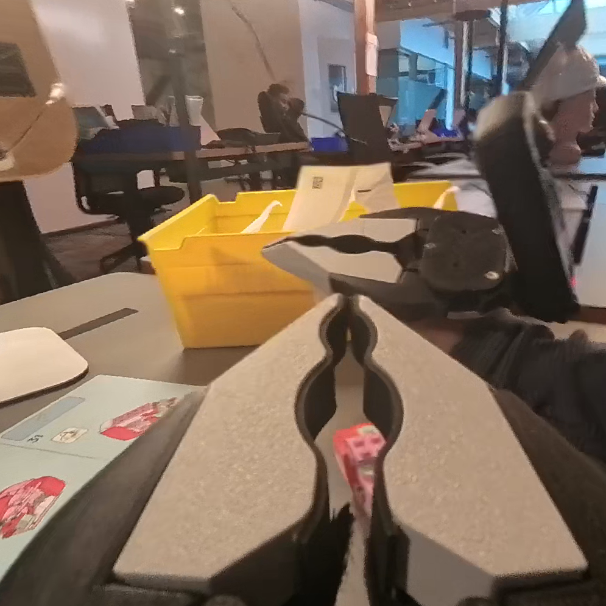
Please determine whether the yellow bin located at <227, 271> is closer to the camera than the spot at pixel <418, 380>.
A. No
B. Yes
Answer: A
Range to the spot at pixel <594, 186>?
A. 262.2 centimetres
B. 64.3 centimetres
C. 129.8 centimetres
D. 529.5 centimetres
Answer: C
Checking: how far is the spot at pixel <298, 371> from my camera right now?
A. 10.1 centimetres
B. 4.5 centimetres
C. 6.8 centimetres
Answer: A
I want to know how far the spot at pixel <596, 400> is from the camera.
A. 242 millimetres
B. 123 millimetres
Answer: A
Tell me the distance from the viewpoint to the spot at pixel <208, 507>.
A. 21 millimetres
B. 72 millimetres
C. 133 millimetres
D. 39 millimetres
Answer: B
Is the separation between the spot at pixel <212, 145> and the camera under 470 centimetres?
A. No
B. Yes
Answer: B
